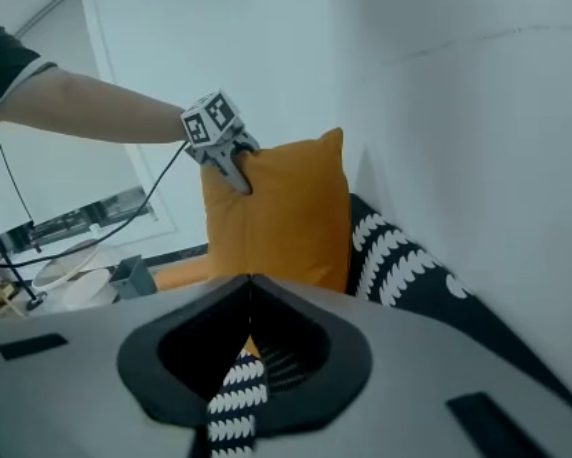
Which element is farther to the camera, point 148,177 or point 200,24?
point 148,177

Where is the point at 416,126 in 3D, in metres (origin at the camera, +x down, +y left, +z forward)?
(-0.133, -0.188, 0.250)

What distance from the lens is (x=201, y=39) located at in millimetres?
830

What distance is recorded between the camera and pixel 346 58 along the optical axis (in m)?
0.315

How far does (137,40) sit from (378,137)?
1.479 meters

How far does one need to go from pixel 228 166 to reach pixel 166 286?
1.600 ft

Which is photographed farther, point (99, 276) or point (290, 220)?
point (99, 276)

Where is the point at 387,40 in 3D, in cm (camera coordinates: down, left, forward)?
(-25.1, -15.7, 21.0)

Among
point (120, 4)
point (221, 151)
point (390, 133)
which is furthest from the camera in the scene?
point (120, 4)

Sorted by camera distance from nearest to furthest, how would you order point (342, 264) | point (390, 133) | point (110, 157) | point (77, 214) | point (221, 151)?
point (390, 133)
point (221, 151)
point (342, 264)
point (110, 157)
point (77, 214)

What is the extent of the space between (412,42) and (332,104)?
0.966 feet

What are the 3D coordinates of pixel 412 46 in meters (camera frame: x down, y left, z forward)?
(-0.212, -0.170, 0.182)

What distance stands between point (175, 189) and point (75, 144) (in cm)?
99.2

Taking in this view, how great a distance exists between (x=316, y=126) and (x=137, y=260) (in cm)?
136.4

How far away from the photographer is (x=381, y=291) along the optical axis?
1.184ft

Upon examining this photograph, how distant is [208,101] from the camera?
28.8 centimetres

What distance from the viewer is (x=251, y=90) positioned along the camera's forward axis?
3.430ft

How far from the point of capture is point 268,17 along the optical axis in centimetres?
55.3

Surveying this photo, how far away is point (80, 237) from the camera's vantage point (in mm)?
1493

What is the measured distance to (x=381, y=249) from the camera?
1.214ft

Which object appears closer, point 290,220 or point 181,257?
point 290,220

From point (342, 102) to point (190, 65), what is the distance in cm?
107.6

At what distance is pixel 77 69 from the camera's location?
2.535 ft
